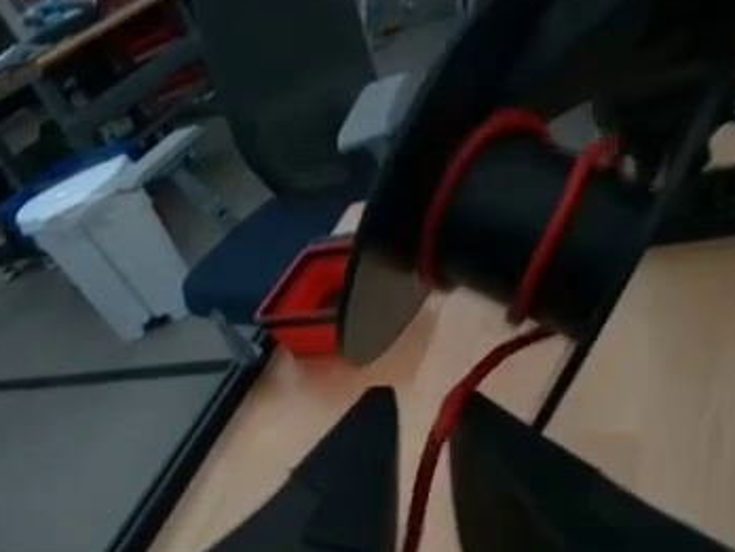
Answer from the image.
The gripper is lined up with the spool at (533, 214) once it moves 1 cm to the right and 3 cm up.
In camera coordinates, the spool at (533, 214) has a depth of 10 cm.
